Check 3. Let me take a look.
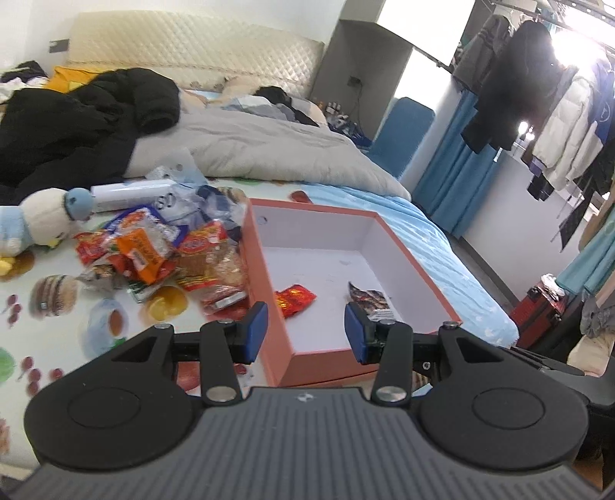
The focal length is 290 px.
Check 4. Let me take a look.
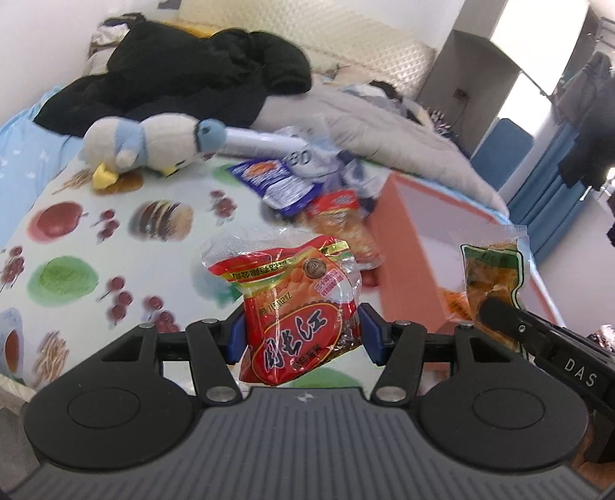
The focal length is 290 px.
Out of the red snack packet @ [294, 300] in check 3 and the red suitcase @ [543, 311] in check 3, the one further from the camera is the red suitcase.
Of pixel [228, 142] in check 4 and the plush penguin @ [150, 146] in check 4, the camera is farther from pixel [228, 142] in check 4.
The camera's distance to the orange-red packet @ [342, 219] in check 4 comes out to 51.0 centimetres.
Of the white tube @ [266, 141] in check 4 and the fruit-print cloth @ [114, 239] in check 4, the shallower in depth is the fruit-print cloth.
